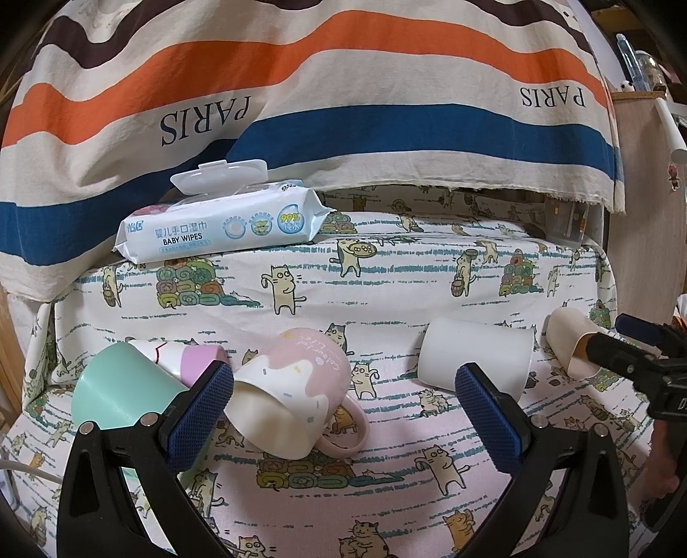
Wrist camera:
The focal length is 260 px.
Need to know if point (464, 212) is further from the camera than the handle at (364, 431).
yep
